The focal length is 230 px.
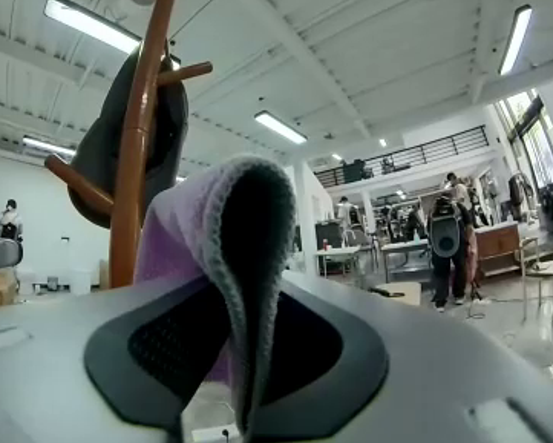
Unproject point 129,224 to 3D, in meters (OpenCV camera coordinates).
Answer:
(-0.144, 0.010, 0.206)

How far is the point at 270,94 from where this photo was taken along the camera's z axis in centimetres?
256.8

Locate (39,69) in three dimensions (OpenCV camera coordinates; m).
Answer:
(-2.381, -1.352, 1.241)

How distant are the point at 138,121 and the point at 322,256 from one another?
13.770ft

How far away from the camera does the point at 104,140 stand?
22.7 cm

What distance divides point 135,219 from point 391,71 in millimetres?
3125

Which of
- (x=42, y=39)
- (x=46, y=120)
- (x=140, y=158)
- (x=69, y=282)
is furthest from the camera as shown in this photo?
(x=69, y=282)

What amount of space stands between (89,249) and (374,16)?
18.156ft

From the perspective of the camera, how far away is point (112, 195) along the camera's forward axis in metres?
0.216

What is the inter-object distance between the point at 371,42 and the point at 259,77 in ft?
4.150

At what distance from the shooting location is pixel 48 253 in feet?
10.159

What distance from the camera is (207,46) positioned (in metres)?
1.661

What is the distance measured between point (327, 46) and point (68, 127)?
404.0 cm

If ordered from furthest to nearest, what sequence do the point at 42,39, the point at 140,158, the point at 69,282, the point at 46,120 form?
1. the point at 69,282
2. the point at 46,120
3. the point at 42,39
4. the point at 140,158

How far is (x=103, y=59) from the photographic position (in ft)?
4.985

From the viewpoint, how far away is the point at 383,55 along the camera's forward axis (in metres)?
2.010

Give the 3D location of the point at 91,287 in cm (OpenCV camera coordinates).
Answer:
(-330.6, 142.4, 357.8)

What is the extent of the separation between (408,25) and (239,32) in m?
1.659

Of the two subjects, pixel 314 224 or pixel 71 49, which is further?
pixel 314 224

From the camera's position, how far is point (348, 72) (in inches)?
89.60

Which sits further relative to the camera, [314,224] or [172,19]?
[314,224]

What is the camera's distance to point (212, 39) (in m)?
1.579

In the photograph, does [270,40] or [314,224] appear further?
[314,224]
